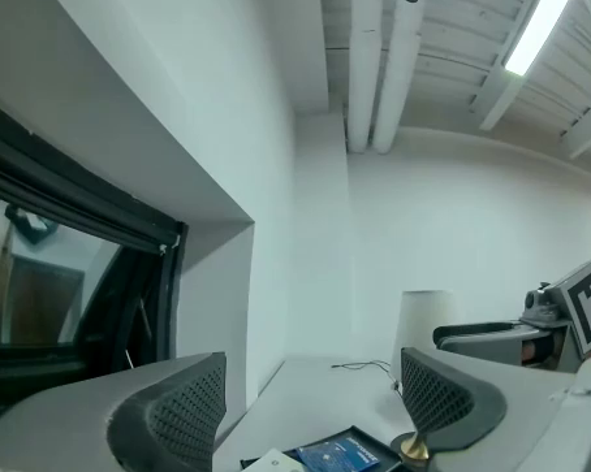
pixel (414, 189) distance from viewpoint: 1.399 m.
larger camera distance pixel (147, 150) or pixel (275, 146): Pixel (275, 146).
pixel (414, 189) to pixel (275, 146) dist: 1.153 m.
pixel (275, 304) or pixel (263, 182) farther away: Pixel (275, 304).
